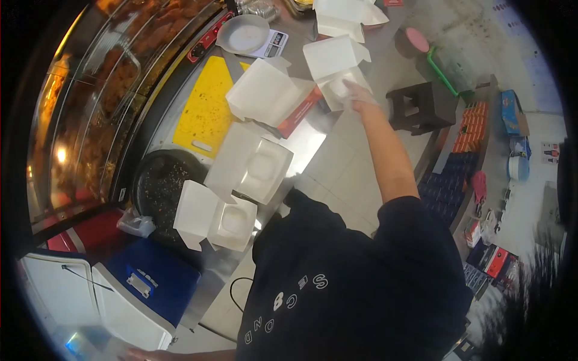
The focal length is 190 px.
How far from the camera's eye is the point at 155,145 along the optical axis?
1.849 ft

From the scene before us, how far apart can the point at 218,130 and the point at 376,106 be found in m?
0.481

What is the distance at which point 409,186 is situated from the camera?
29.5 centimetres

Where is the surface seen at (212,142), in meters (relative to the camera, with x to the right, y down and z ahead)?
(-0.255, -0.145, 0.568)

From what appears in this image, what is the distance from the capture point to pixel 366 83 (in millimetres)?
522

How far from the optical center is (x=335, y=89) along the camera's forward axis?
503 mm

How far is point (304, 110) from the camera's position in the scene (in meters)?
0.486

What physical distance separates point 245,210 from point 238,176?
0.139 meters

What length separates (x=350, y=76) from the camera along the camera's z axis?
1.816ft

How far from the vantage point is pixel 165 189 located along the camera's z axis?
56.7 cm

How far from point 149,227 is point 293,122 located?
615 mm

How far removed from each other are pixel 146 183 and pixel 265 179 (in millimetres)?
472

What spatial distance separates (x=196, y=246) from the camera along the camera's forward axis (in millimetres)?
508

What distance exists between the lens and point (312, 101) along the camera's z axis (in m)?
0.484

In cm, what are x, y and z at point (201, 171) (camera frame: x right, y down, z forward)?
(-28.7, -4.4, 55.6)

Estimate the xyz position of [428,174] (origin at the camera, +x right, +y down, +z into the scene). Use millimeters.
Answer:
(1211, -97, 1267)

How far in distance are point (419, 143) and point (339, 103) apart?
1401 millimetres

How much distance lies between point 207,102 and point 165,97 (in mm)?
193
